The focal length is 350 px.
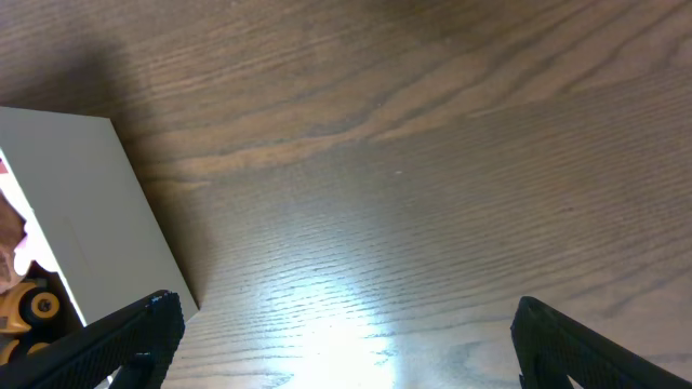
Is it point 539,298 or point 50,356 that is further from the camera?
point 539,298

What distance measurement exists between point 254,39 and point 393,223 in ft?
0.605

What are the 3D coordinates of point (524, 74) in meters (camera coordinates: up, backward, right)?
(0.089, -0.262, 0.137)

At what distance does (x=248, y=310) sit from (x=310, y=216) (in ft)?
0.336

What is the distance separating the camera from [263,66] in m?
0.281

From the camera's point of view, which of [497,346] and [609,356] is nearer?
[609,356]

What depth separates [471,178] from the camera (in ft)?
0.901

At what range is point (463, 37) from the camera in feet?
0.863

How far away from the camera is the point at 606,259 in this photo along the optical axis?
27.1cm

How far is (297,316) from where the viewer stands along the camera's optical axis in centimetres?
30.3

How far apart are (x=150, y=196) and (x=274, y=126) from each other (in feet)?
0.413

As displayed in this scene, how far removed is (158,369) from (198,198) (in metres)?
0.230

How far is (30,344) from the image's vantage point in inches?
10.98

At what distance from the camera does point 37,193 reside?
0.209 m

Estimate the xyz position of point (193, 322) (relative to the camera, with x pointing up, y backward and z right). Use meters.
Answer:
(-0.117, -0.314, -0.135)

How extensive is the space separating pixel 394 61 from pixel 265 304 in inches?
8.98

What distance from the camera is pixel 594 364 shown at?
2.56 inches

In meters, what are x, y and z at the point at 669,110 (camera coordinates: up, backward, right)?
(0.060, -0.255, 0.240)

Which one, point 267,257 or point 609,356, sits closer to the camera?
point 609,356

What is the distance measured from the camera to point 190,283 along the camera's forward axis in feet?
1.016

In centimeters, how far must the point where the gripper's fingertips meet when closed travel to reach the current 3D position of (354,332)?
22.1

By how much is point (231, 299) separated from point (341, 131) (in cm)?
17.5

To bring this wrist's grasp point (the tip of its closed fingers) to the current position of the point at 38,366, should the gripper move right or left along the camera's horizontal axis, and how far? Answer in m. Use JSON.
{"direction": "left", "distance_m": 0.053}

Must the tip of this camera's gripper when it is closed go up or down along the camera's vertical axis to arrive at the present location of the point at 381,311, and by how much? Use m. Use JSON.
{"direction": "down", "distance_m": 0.065}

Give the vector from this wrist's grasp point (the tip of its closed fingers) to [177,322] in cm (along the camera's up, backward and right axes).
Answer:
(-0.1, -0.3, -4.6)
